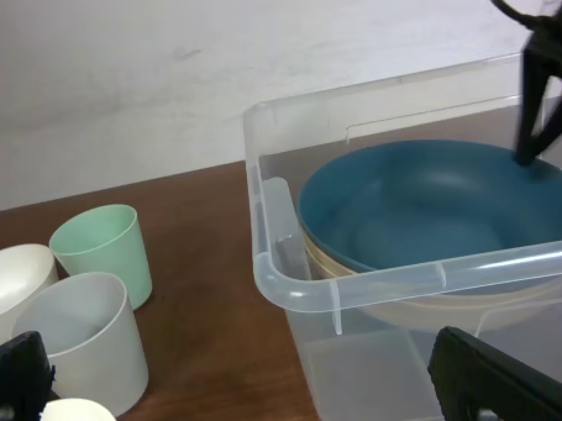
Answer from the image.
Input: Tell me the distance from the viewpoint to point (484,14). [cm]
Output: Approximately 57.6 centimetres.
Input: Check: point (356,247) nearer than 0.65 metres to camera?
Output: Yes
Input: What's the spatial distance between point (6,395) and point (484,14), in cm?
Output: About 67.7 centimetres apart.
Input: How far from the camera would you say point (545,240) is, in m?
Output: 0.298 metres, roughly.
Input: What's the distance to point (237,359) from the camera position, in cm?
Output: Depth: 30.1 centimetres.
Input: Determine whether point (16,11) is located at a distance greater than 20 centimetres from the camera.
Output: Yes
